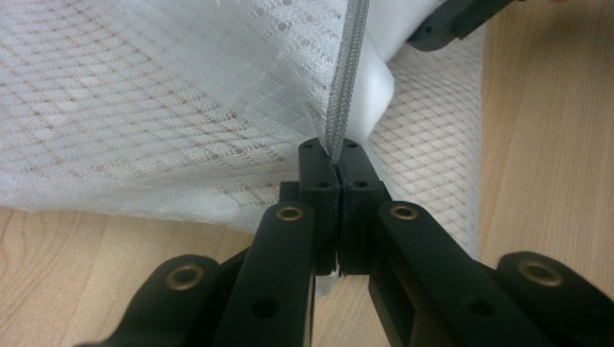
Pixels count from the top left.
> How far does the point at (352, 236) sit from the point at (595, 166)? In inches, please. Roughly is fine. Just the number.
8
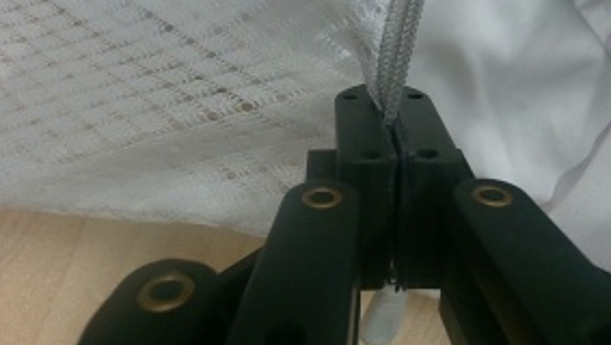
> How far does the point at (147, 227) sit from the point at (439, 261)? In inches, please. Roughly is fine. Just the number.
4
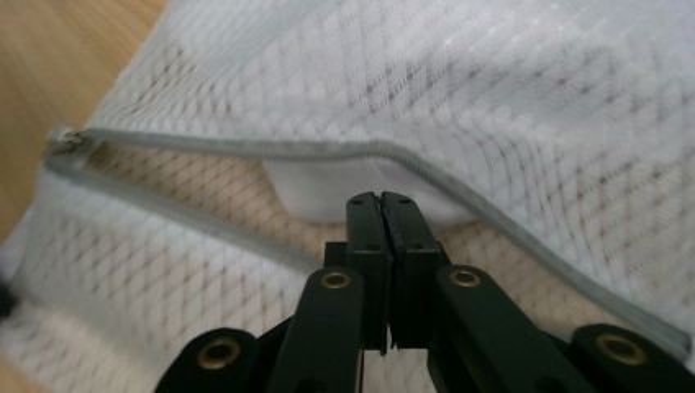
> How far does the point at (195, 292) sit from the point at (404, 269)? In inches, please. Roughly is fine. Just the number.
3
